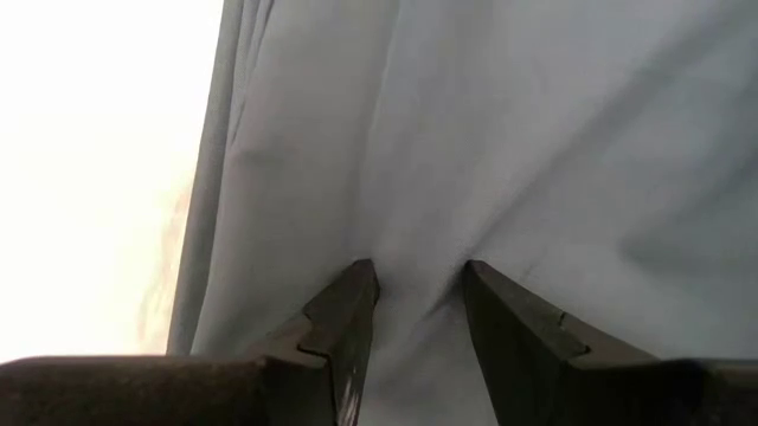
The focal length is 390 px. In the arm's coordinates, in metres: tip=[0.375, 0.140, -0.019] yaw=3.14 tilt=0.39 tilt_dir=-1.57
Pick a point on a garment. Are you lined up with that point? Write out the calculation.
Garment: pixel (417, 266)
Going straight down, the gripper lands at: (417, 279)
Gap right in the picture ≈ 0.000 m
Gap up in the picture ≈ 0.004 m
Picture right, in the arm's axes = (cos(yaw), sin(yaw)) = (cos(3.14), sin(3.14)) = (-1.000, 0.002)
Picture up, in the arm's axes = (-sin(yaw), cos(yaw)) = (-0.002, -1.000)
Move = gap right × picture right + gap up × picture up = 0.000 × (-1.000, 0.002) + 0.004 × (-0.002, -1.000) = (0.000, -0.004) m
Target = tip + move = (0.375, 0.140) + (0.000, -0.004) = (0.375, 0.136) m
Length of the move = √(0.000² + (-0.004)²) = 0.004 m
Lined up (within 0.02 m)? 0.004 < 0.02, so yes
